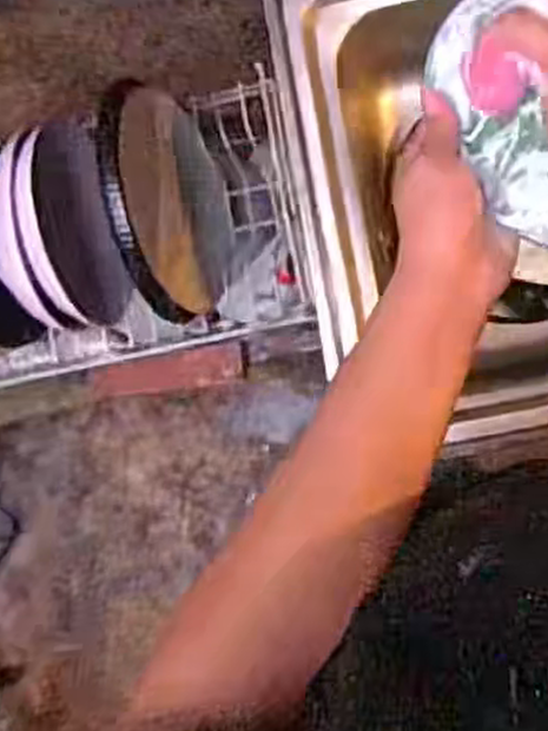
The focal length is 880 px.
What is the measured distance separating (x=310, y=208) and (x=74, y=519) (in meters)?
1.045

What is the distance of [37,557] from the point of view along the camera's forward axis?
1660mm

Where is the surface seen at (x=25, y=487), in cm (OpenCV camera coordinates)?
(-41.2, 19.8, 163.4)

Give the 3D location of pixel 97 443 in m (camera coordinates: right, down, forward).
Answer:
(-0.305, 0.131, 1.677)

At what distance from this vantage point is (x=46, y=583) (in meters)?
1.663

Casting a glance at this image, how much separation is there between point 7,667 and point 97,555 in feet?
0.717

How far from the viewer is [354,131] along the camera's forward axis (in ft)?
3.014

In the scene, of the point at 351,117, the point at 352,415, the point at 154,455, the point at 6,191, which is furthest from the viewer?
the point at 154,455

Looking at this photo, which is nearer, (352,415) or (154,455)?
(352,415)

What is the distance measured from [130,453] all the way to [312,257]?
0.890 meters

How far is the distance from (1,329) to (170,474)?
2.363 ft

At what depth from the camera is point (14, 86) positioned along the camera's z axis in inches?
42.94

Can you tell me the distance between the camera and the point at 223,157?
3.074ft

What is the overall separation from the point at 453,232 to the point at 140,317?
50.3cm

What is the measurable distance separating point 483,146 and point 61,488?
1.301 meters

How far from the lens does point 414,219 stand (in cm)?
48.2

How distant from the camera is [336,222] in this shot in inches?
31.31

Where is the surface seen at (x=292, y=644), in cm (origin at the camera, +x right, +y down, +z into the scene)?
(1.1, 12.0, 41.0)

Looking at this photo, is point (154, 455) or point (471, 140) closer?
point (471, 140)

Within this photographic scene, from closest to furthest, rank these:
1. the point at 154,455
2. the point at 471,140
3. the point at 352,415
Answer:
the point at 352,415 < the point at 471,140 < the point at 154,455

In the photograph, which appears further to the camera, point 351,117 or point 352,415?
point 351,117

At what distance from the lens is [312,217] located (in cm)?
78.5

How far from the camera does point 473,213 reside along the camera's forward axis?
489 millimetres
